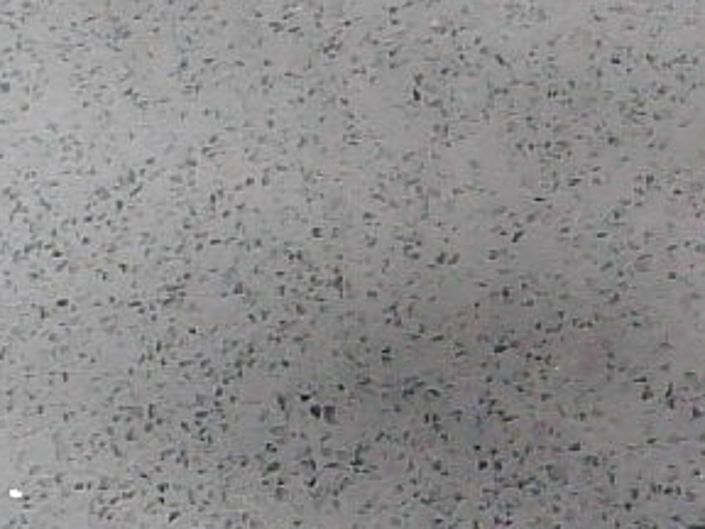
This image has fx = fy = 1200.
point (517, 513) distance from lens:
0.283 m
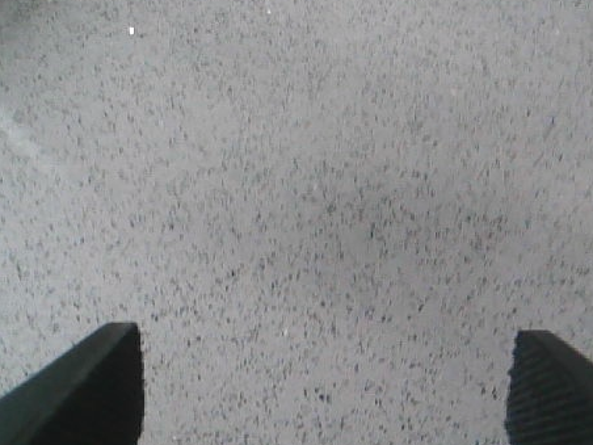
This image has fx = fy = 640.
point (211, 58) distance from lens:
0.417 m
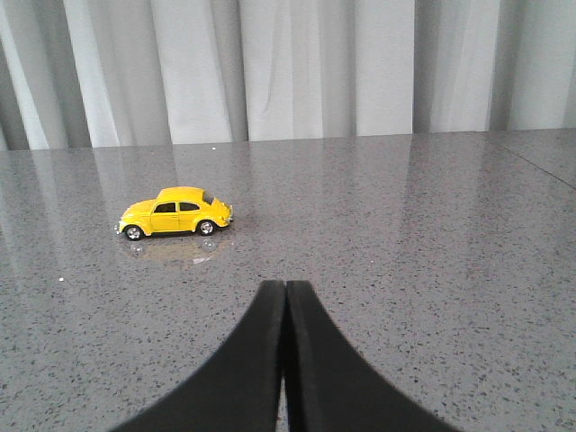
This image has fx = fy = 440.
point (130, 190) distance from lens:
0.553 m
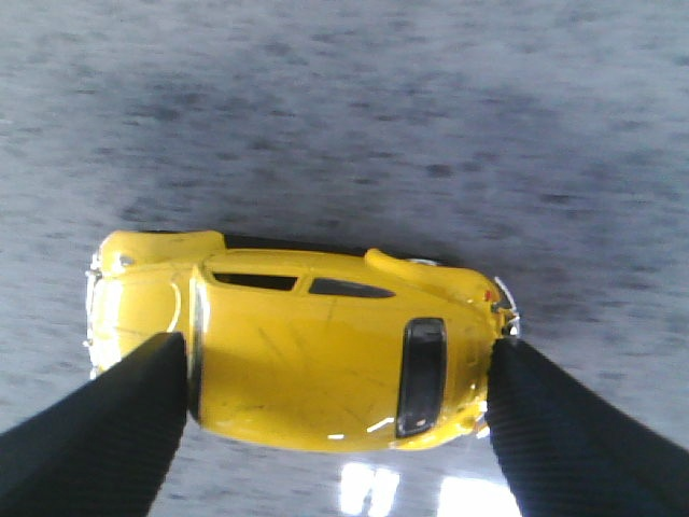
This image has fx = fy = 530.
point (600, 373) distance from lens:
0.137 m
